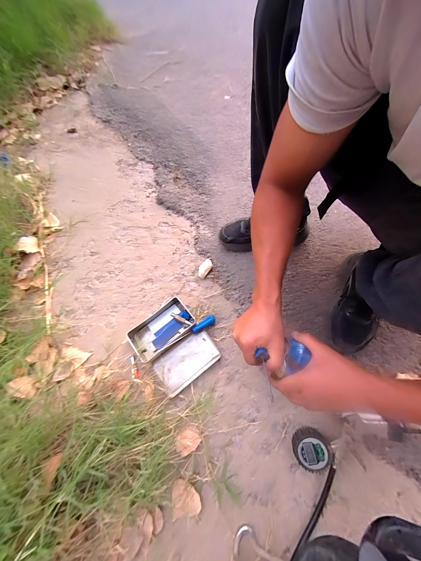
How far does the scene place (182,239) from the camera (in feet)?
2.23

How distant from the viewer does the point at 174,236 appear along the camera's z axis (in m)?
0.69

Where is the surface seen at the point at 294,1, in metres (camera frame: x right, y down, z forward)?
(0.091, -0.300, 0.203)

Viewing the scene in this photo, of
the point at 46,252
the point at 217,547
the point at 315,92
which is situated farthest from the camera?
the point at 46,252

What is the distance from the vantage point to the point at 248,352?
300 millimetres

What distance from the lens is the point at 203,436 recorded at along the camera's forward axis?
447 millimetres

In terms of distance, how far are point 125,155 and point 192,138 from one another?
12.35 inches

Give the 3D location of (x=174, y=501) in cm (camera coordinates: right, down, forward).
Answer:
(-7.7, 47.0, 40.3)

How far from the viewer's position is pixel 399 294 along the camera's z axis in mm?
274

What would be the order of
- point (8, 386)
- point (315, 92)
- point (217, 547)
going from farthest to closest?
point (8, 386) > point (217, 547) > point (315, 92)

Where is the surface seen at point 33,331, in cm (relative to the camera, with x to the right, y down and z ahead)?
(-49.9, 14.4, 53.3)

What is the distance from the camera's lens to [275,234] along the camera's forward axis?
32.2 centimetres

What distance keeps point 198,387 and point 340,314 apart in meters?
0.40

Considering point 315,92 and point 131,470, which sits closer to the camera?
point 315,92

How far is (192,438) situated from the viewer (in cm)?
43.2

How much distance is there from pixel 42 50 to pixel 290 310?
180.8 centimetres

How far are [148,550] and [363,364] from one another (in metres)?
0.60

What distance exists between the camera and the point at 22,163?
2.719 ft

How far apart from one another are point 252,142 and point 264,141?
0.05 m

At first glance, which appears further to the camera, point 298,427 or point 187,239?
point 187,239

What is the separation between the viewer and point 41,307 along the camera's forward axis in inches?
23.15

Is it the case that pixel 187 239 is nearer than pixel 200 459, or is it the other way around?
pixel 200 459

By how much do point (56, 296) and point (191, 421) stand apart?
557 millimetres
